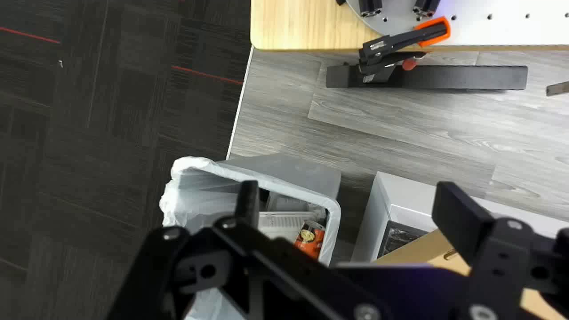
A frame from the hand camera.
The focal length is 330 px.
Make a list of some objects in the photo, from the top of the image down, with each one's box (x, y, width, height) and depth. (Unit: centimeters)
- white trash bag: [159, 156, 182, 164]; 79.0 cm
- white box: [352, 172, 217, 90]; 72.6 cm
- orange soda can: [294, 220, 31, 39]; 97.5 cm
- brown cardboard piece: [374, 229, 191, 91]; 40.2 cm

